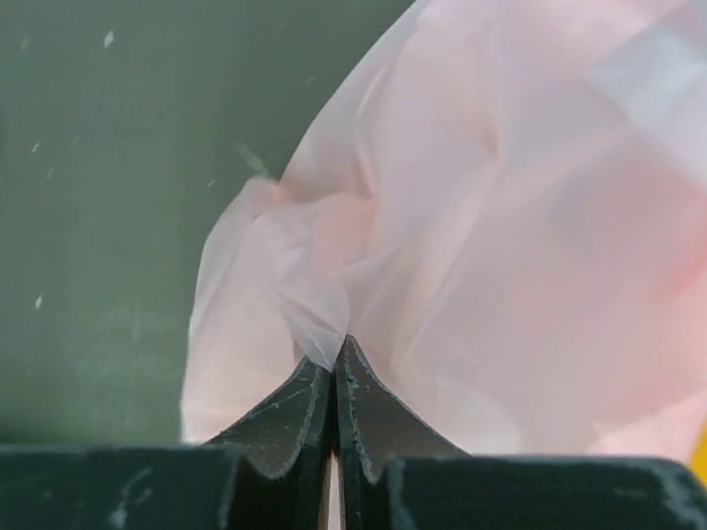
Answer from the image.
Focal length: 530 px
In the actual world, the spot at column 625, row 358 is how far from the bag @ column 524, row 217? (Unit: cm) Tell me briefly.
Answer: Best guess: 9.4 cm.
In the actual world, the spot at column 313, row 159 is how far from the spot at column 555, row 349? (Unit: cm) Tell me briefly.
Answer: Best guess: 18.2 cm.
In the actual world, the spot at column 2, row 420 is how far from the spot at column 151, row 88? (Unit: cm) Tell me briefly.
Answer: Best guess: 25.2 cm.
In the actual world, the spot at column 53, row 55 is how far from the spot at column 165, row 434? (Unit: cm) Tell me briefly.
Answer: Best guess: 26.7 cm.
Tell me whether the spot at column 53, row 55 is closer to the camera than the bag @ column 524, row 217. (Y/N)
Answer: N
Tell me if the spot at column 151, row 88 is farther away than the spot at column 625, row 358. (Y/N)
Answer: Y
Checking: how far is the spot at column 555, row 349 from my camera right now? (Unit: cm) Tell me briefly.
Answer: Looks like 29.2 cm.
